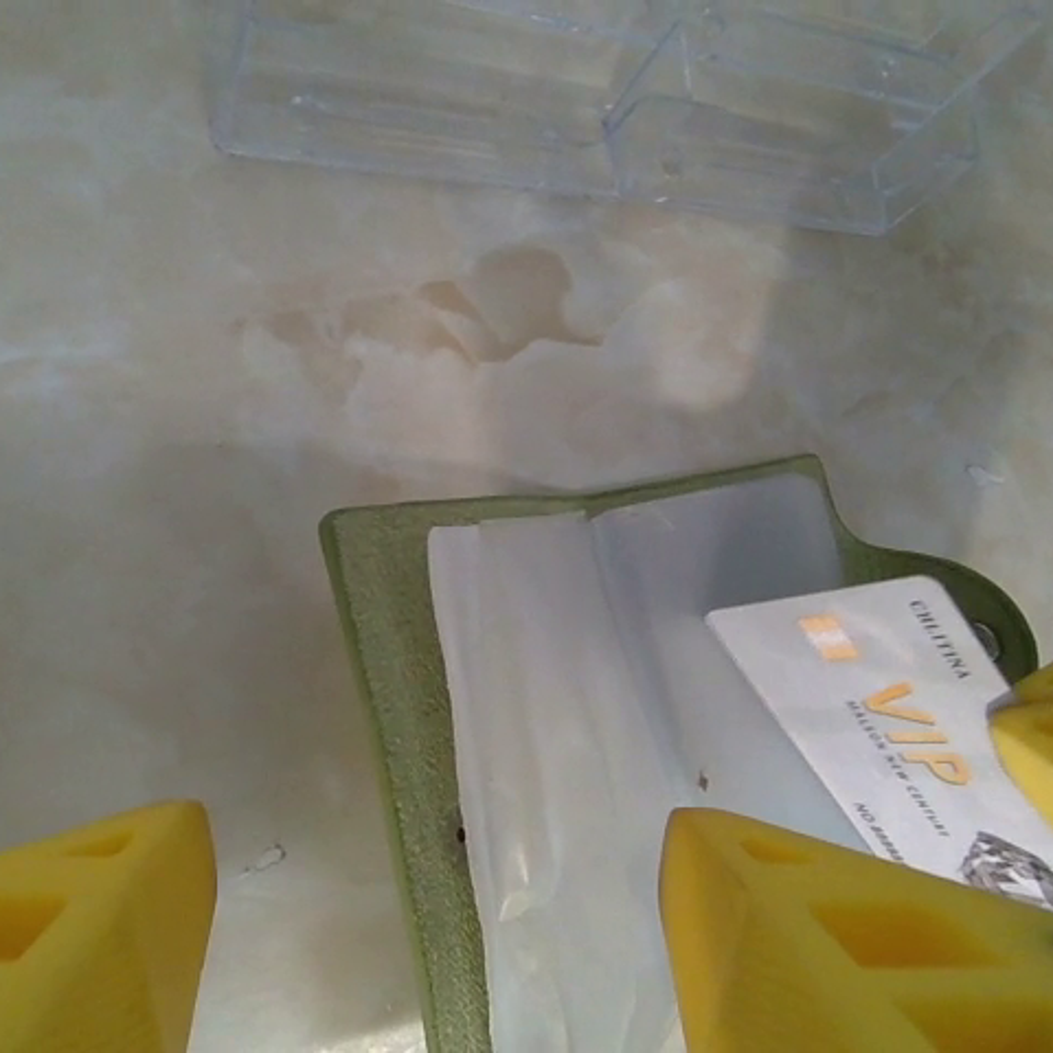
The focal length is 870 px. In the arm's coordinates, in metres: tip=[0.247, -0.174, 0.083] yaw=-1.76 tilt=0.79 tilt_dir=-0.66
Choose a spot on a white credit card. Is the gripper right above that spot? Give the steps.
White credit card: at (876, 678)
Going straight down, the gripper lands at: (269, 802)
Error right in the image ≈ 0.109 m
Error up in the image ≈ 0.024 m
Image right, in the arm's axes = (cos(yaw), sin(yaw)) = (cos(-1.76), sin(-1.76)) = (-0.188, -0.982)
Image up, in the arm's axes = (-sin(yaw), cos(yaw)) = (0.982, -0.188)
Move = error right × image right + error up × image up = 0.109 × (-0.188, -0.982) + 0.024 × (0.982, -0.188) = (0.003, -0.112) m
New position = tip + move = (0.247, -0.174) + (0.003, -0.112) = (0.250, -0.286) m
Distance to move = √(0.003² + (-0.112)²) = 0.112 m
Lined up (within 0.02 m)? 0.112 ≥ 0.02, so no
